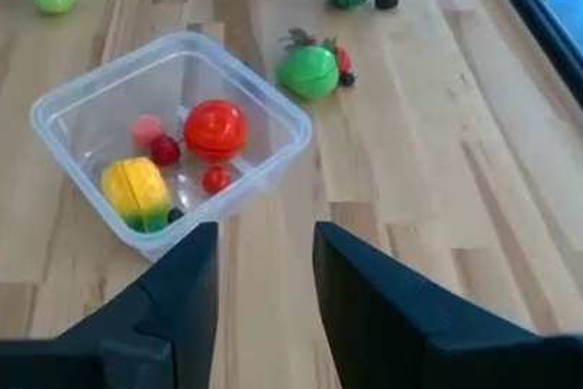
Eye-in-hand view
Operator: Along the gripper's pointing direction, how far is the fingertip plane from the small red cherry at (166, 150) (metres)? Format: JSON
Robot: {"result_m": 0.284}
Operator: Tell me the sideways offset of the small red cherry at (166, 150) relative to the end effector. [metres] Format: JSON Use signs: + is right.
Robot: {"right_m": -0.062}
